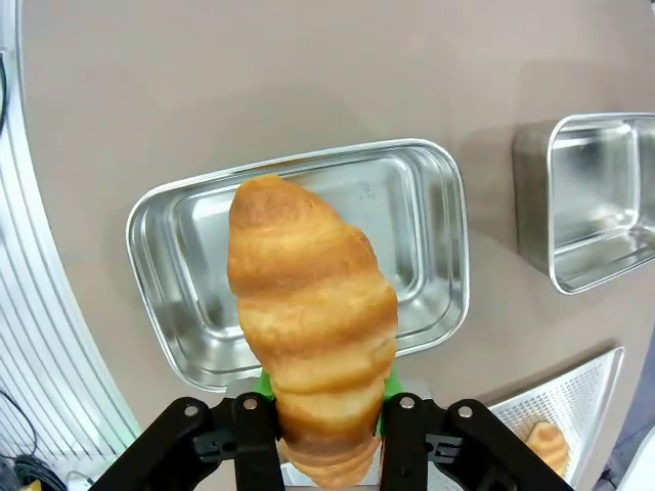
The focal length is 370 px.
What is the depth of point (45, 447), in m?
0.438
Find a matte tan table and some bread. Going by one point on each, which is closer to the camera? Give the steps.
Matte tan table: pixel (256, 72), depth ≈ 21.2 cm
Bread: pixel (306, 326), depth ≈ 10.0 cm
Depths: 10.0 < 21.2
Closer to the camera: bread
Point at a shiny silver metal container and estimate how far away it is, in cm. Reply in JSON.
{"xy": [195, 308], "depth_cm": 24.3}
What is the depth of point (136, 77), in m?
0.201
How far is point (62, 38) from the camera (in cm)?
18.0
